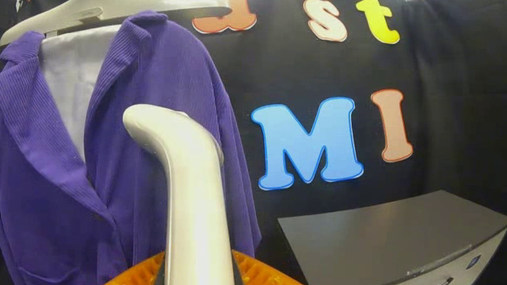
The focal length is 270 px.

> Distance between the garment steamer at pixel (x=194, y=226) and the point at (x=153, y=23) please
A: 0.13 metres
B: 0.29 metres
B
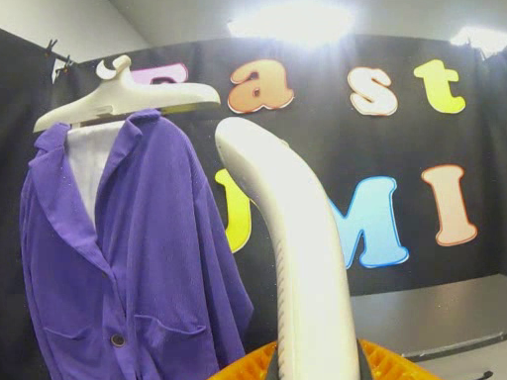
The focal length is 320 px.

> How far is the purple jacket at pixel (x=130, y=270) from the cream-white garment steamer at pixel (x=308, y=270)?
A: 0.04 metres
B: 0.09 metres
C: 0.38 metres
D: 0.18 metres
C
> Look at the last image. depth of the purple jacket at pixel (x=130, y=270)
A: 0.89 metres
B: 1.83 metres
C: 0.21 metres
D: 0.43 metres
D
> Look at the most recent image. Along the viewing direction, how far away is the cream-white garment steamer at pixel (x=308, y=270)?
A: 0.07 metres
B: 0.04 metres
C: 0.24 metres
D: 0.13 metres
D
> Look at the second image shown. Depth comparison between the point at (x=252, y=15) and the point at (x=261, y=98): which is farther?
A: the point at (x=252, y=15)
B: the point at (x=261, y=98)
A
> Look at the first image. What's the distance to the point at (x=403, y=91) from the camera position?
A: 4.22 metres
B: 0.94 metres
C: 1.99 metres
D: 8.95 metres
B
